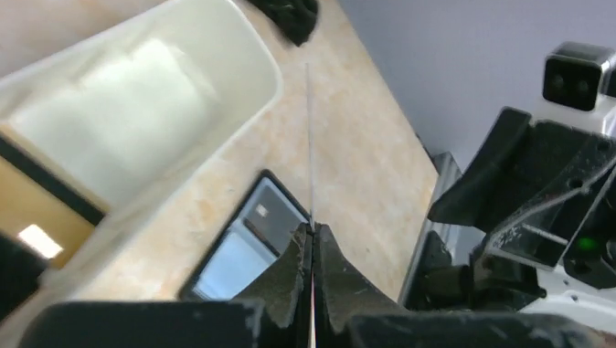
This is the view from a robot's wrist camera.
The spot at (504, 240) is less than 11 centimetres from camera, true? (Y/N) N
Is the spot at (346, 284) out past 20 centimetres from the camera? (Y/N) N
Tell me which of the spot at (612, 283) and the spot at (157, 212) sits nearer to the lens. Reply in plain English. Looks like the spot at (157, 212).
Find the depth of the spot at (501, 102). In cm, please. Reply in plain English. That's 69.1 centimetres.
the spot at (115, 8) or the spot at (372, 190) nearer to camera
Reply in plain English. Going with the spot at (115, 8).
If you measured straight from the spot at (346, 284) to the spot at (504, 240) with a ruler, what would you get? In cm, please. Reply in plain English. Around 19.7 centimetres, point to point.
